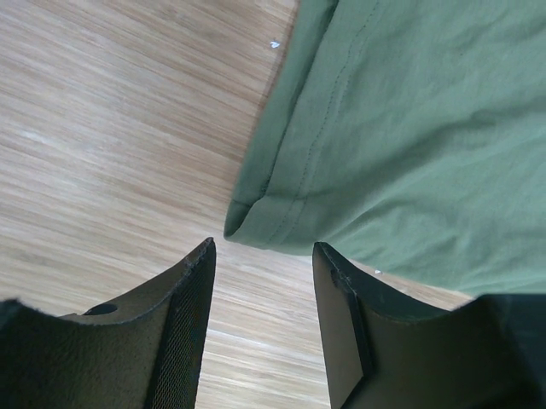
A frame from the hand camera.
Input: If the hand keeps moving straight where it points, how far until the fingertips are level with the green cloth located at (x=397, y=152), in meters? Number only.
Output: 0.053
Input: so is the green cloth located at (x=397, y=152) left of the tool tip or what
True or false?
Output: false
